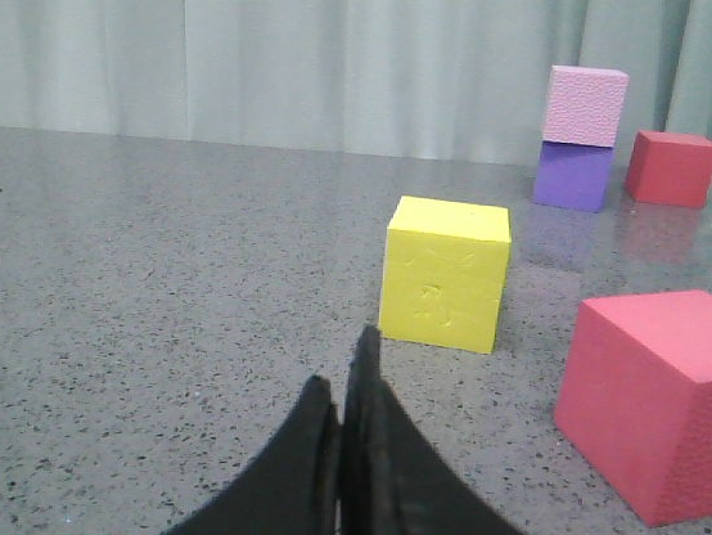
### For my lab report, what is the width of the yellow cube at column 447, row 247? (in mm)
59 millimetres

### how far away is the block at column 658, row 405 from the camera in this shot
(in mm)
213 millimetres

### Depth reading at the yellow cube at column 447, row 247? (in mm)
306 millimetres

